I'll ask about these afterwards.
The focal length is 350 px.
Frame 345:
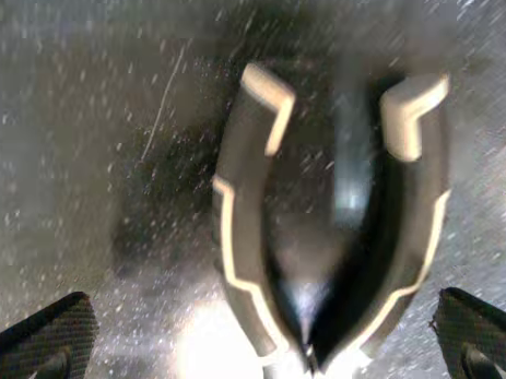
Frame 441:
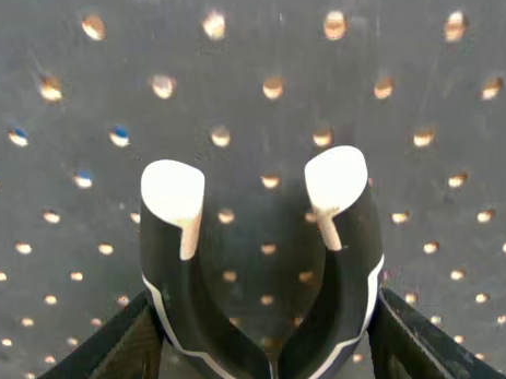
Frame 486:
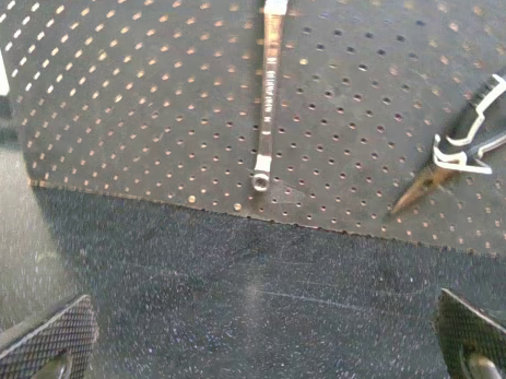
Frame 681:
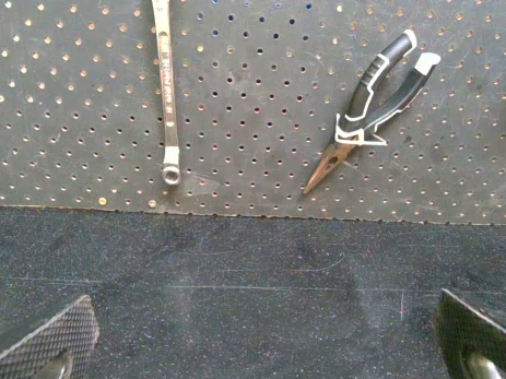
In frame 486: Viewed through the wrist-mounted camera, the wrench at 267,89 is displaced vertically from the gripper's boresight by 8 mm up.
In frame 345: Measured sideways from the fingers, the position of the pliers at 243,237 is 4 mm left.
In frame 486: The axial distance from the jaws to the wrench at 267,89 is 257 mm.
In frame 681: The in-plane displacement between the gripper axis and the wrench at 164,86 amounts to 91 mm left and 13 mm up.
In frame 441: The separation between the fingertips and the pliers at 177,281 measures 29 mm.
